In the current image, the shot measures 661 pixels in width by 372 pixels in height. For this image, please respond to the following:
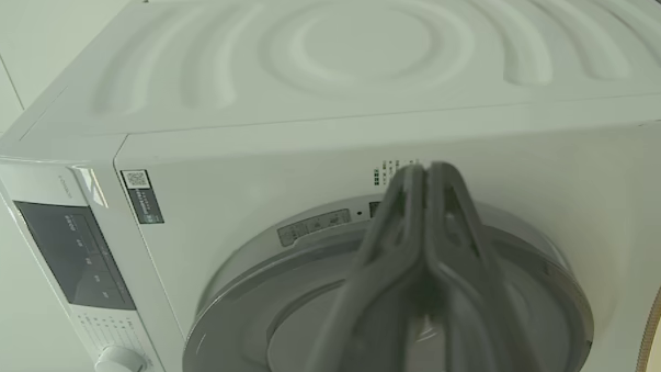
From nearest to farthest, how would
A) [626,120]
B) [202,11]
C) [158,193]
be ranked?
[626,120]
[158,193]
[202,11]

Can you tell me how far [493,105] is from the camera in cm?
51.2

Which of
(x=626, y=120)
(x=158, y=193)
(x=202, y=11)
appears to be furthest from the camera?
(x=202, y=11)

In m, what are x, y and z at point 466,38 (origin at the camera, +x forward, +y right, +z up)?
(0.619, 0.159, 0.172)

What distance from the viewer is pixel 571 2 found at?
68.9 centimetres

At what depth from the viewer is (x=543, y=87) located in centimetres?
53.0

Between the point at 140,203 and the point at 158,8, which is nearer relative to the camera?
the point at 140,203

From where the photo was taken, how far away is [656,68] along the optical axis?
0.542 m

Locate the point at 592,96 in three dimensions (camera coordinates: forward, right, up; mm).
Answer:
(510, 262, 87)

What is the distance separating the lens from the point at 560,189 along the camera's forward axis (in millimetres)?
534

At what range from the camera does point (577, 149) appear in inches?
19.74

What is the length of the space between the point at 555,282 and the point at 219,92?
1.264 feet

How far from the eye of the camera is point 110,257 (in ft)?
1.963

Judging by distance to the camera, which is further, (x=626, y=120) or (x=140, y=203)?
(x=140, y=203)

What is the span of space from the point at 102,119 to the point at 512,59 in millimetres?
425

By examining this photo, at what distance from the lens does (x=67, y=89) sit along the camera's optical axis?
2.012 ft

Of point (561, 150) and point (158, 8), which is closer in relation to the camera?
point (561, 150)

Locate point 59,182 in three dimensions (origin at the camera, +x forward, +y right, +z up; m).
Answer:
(0.541, -0.238, 0.005)

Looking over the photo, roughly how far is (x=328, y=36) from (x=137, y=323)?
0.377m

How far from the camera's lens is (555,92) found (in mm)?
518

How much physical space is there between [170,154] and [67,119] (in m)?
0.128

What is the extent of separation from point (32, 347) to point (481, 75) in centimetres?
138.9

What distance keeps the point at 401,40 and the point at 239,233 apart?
0.910 ft
